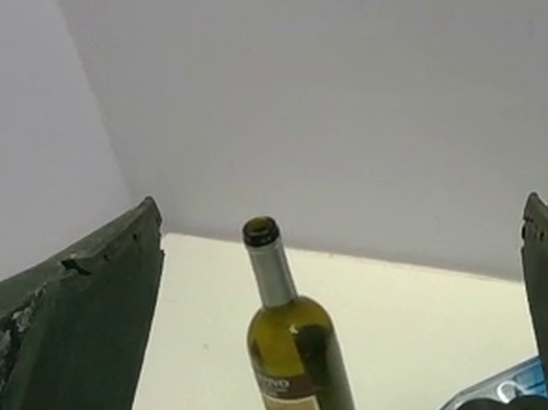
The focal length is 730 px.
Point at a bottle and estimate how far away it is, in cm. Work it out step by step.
Location: (297, 362)
Edges: (251, 355), (334, 333)
Size in pixels = √((334 − 251)² + (355 − 333)²) = 86 px
True size ≈ 6.9 cm
Depth = focal length × true size ÷ size in pixels = 730 × 6.9 ÷ 86 = 58.6 cm
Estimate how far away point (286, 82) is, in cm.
91.6
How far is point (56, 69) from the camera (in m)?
1.027
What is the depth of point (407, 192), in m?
0.918
